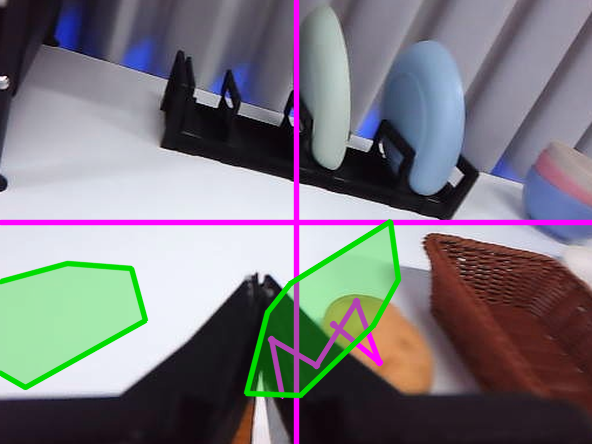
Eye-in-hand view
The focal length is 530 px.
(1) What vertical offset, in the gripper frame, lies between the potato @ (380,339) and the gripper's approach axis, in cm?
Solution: down: 15
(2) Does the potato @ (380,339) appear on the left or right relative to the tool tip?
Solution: right
